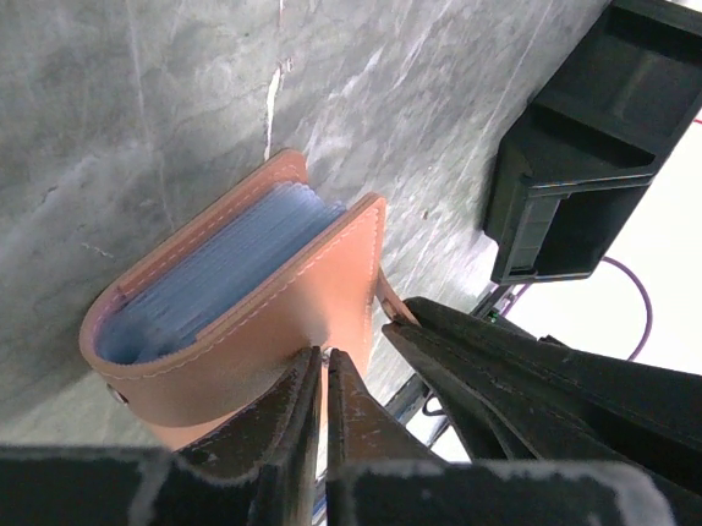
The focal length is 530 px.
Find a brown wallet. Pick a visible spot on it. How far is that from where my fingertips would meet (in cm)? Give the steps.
Where the fingertips would meet: pixel (324, 359), depth ≈ 14.9 cm
Brown wallet: pixel (306, 311), depth ≈ 12.9 cm
Forward = object depth - fingertip depth = 12.9 - 14.9 = -2.0 cm
Right of the fingertips ≈ -0.4 cm
Down from the fingertips ≈ -1.4 cm
Straight-line distance = √(forward² + right² + down²) = √((-2.0)² + (-0.4)² + (-1.4)²) = 2.5 cm
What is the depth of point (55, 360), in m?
0.113
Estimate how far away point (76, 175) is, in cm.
9.3
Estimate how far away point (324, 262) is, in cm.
12.3
